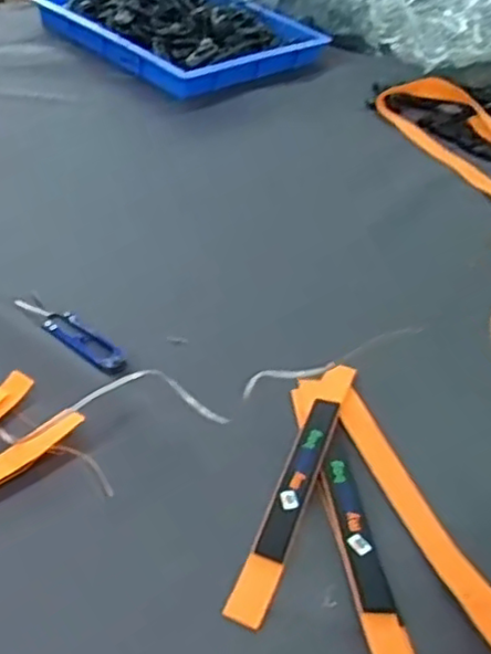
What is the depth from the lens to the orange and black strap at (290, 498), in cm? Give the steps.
Opposite edges: (342, 366), (240, 625)
True span across the line of sight: about 18.2 cm
Span in pixels = sqrt((342 - 240)^2 + (625 - 366)^2) = 278 px
Focal length: about 700 px
Depth = focal length * true span / span in pixels = 700 * 18.2 / 278 = 45.8 cm
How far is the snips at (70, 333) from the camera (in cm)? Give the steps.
Opposite edges: (19, 299), (121, 373)
True span across the line of sight: about 10.0 cm
Span in pixels = sqrt((121 - 19)^2 + (373 - 299)^2) = 126 px
Depth = focal length * true span / span in pixels = 700 * 10.0 / 126 = 55.6 cm
